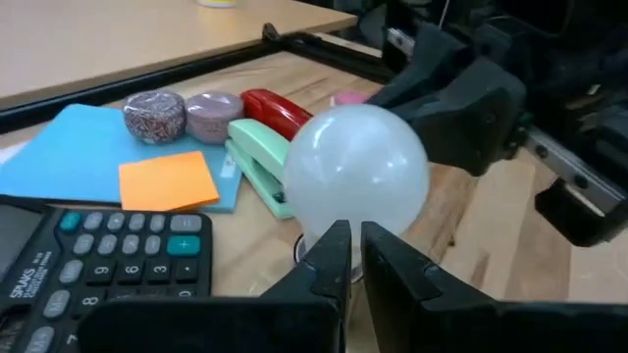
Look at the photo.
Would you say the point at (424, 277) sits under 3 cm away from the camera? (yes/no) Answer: no
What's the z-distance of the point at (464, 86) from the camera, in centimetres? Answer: 14.7 cm
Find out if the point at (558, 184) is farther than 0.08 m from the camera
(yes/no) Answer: yes
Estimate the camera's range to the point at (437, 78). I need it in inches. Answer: 6.4 in
